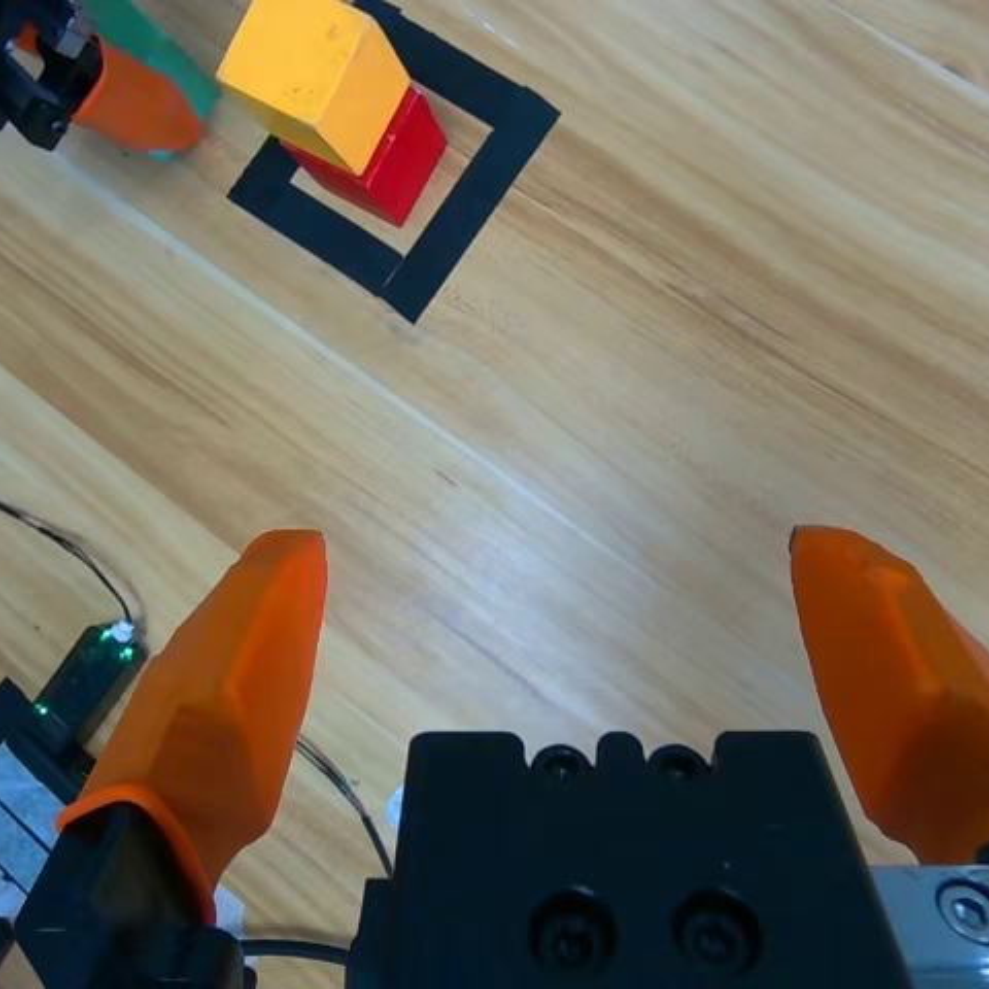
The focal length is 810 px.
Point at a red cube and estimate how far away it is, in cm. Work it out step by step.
Location: (400, 165)
Endpoints: (331, 189), (443, 138)
Size in pixels = √((443 − 331)² + (189 − 138)²) = 123 px
True size ≈ 4.8 cm
Distance = focal length × true size ÷ size in pixels = 810 × 4.8 ÷ 123 = 31.6 cm
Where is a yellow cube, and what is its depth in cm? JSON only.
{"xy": [314, 66], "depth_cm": 25.1}
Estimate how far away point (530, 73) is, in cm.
32.1
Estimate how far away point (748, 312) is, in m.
0.305
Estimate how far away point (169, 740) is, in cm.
9.4
